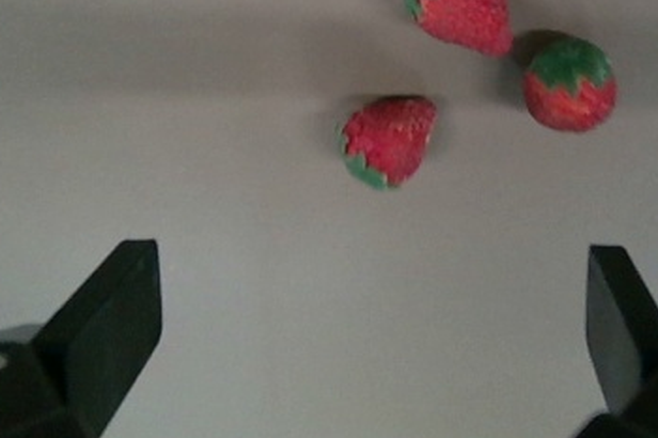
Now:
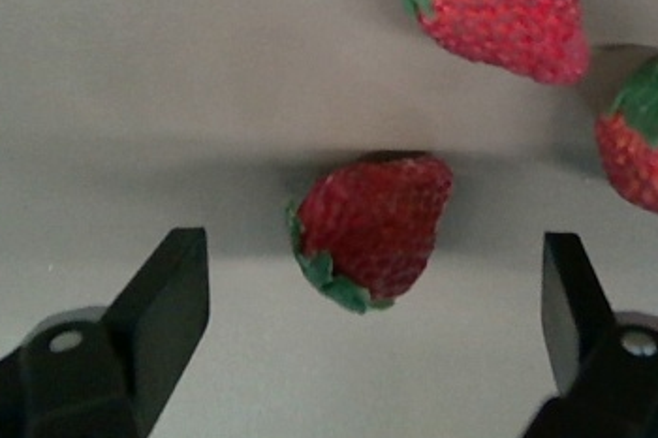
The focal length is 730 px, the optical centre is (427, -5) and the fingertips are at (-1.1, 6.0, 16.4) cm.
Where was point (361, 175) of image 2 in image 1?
[381, 110]
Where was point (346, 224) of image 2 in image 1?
[373, 138]
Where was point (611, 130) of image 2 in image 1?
[529, 81]
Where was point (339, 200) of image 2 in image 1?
[368, 124]
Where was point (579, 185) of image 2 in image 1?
[511, 112]
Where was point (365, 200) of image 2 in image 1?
[384, 125]
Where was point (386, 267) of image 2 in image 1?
[397, 163]
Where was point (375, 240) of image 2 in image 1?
[390, 147]
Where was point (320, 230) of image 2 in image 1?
[357, 141]
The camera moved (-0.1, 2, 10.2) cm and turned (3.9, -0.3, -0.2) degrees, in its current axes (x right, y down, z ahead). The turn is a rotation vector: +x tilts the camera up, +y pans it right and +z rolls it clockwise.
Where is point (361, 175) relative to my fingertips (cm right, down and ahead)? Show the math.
In image 1: (381, 110)
Lens distortion: small
Corrected for the turn = (381, 110) rotated by (-3.9, 0.3, 0.2) degrees = (384, 161)
Disparity in x = 384 - 361 = 23 px
Pixels from centre = 384 - 427 = -43 px
Depth = (focal length * move right - pixels from centre * move ahead) / disparity = (730 * (-0.1) - (-43) * 10.2) / 23 = (-73 - (-438.6)) / 23 = 365.6 / 23 = 15.9 cm
Right of the camera = (x - centre x) * depth / focal length = (361 - 427) * 15.9 / 730 = -1.4 cm
Down from the camera = (y - centre y) * depth / focal length = (175 - (-5)) * 15.9 / 730 = 3.9 cm
From the fingertips = (right, down, depth) - fingertips = (-1.4, 3.9, 15.9) - (-1.1, 6.0, 16.4) = (-0.3, -2.1, -0.5) cm
Would the fingertips close on that exact spot? no
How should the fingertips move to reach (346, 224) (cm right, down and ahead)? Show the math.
In image 1: (373, 138)
Lens distortion: small
Corrected for the turn = (373, 138) rotated by (-3.9, 0.3, 0.2) degrees = (375, 190)
Disparity in y = 190 - 224 = -34 px
Pixels from centre = 190 - (-5) = 195 px
Depth = (focal length * move down - pixels from centre * move ahead) / disparity = (730 * 2 - 195 * 10.2) / (-34) = (1460 - 1989) / (-34) = -529 / (-34) = 15.6 cm
Right of the camera = (x - centre x) * depth / focal length = (346 - 427) * 15.6 / 730 = -1.7 cm
Down from the camera = (y - centre y) * depth / focal length = (224 - (-5)) * 15.6 / 730 = 4.9 cm
From the fingertips = (right, down, depth) - fingertips = (-1.7, 4.9, 15.6) - (-1.1, 6.0, 16.4) = (-0.6, -1.1, -0.8) cm
Would the fingertips close on that exact spot? maybe
